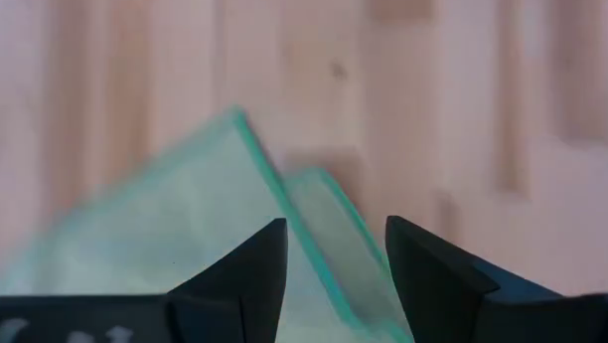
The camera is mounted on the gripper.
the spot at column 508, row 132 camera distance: 174 mm.
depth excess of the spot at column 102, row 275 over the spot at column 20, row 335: 173 mm.
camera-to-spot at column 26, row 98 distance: 227 mm.
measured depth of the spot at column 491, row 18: 179 mm.
